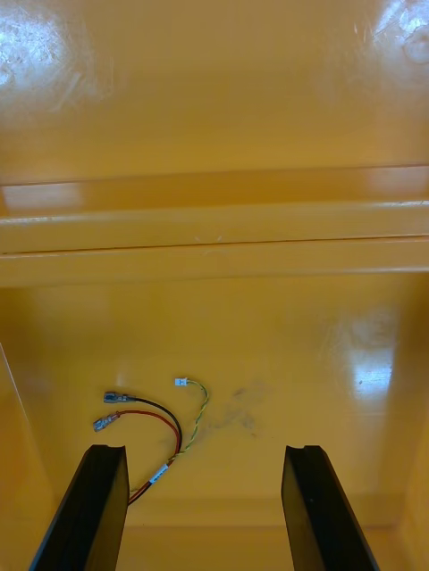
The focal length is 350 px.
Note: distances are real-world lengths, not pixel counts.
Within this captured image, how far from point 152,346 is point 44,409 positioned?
102mm

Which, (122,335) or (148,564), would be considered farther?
(148,564)

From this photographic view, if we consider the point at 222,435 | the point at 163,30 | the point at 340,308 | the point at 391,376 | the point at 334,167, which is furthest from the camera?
the point at 222,435

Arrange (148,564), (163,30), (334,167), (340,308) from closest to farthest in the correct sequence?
(163,30)
(334,167)
(340,308)
(148,564)

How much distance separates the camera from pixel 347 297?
0.218 m

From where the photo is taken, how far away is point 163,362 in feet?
0.786

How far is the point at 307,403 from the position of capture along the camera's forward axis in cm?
25.3

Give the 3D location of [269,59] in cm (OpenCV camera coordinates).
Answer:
(3.0, -10.9, 16.8)

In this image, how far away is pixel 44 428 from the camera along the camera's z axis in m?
0.268

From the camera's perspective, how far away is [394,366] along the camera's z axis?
0.239 metres

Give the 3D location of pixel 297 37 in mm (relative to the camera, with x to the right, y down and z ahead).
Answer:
(42, -117, 164)

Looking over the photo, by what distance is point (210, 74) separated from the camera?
171 mm

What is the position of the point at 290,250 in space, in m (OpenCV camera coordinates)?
(0.033, -0.014, 0.140)

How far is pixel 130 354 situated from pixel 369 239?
0.545 feet

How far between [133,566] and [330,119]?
1.185 ft

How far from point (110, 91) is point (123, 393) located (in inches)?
7.50

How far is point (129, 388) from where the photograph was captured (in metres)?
0.250

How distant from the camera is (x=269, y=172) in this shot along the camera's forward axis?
187 millimetres

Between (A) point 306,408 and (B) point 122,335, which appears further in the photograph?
(A) point 306,408

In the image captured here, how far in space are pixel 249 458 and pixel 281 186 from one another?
0.699 feet

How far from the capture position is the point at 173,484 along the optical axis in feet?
0.954

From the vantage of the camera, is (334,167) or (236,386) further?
(236,386)

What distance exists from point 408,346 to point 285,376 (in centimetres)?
8.4
